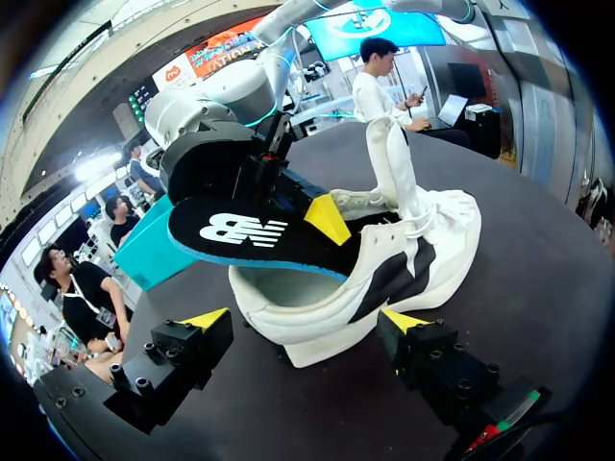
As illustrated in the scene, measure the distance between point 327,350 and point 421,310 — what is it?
10.2 cm

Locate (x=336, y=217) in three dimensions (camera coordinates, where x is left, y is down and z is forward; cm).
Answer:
(-2.4, -1.4, 15.5)

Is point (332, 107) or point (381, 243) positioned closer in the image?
point (381, 243)

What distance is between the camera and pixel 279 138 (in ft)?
0.528

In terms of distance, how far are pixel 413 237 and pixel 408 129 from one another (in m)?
1.164

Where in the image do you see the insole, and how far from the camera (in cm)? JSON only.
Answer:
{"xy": [249, 233], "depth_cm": 12.4}

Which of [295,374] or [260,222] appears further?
[295,374]

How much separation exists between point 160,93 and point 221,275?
33.8cm

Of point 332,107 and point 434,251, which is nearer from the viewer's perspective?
point 434,251

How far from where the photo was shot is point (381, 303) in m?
0.150

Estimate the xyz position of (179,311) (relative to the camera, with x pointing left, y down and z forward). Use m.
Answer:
(0.242, 0.147, 0.316)

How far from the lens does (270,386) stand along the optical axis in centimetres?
17.1

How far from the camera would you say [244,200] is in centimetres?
18.4

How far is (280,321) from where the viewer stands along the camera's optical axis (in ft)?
0.434

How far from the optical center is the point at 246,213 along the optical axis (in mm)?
141

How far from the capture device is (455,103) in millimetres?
842

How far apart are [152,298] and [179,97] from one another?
0.458 metres

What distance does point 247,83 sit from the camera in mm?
222
